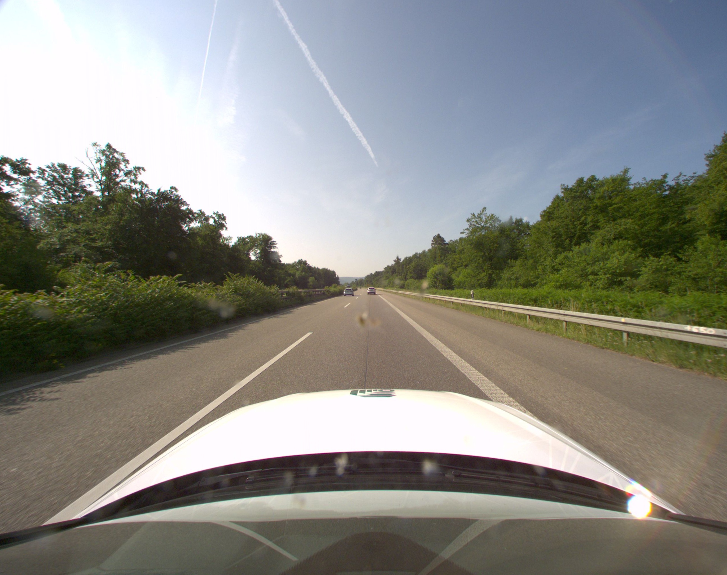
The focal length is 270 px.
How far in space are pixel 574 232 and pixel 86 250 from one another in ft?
221

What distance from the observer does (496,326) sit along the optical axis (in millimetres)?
10205

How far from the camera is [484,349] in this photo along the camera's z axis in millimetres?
6649

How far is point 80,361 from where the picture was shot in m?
6.08

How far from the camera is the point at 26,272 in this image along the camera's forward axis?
1019 inches

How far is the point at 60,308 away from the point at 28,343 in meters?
1.04

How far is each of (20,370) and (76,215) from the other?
52182mm

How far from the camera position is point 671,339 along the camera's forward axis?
560 centimetres

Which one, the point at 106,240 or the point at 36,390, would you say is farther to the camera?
the point at 106,240

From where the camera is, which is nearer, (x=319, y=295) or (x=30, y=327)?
(x=30, y=327)

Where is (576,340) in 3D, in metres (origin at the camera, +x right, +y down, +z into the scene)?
(5.71, 1.49, 7.47)

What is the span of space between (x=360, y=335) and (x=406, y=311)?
9.10 m

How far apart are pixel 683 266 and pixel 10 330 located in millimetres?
32361

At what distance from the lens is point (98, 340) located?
6.59 meters

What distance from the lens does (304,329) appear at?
10256 millimetres

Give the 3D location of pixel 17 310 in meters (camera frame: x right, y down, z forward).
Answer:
(-6.79, 0.48, 5.27)

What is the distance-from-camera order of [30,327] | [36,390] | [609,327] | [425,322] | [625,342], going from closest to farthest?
1. [36,390]
2. [30,327]
3. [625,342]
4. [609,327]
5. [425,322]

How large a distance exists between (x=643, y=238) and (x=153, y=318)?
138ft

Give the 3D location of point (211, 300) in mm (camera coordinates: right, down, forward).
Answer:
(-6401, 584, 11088)

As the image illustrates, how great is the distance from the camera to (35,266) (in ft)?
86.5

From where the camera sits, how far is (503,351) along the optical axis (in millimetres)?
6436

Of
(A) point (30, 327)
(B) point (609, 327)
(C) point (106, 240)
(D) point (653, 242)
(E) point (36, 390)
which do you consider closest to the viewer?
(E) point (36, 390)

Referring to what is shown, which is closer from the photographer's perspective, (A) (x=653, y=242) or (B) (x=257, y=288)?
(B) (x=257, y=288)
